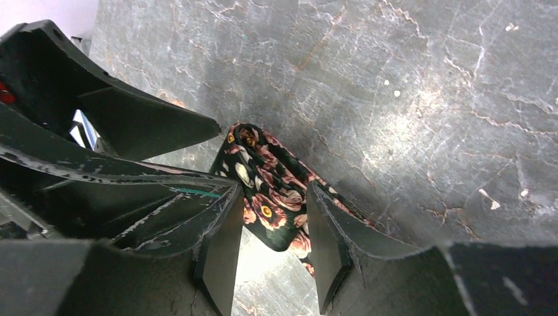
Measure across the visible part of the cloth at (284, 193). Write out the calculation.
Physical span ~ 5.1 cm
Opposite edges: (251, 231), (308, 167)
Span in pixels = sqrt((308 - 251)**2 + (231 - 167)**2) = 86 px
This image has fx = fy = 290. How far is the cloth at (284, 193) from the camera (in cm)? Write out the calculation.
Distance from the camera = focal length * physical span / span in pixels = 290 * 5.1 / 86 = 17.2 cm
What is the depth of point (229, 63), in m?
0.211
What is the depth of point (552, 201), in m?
0.100
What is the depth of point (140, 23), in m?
0.305
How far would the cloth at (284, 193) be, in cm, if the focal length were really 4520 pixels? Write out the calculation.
Distance from the camera = focal length * physical span / span in pixels = 4520 * 5.1 / 86 = 268.0 cm
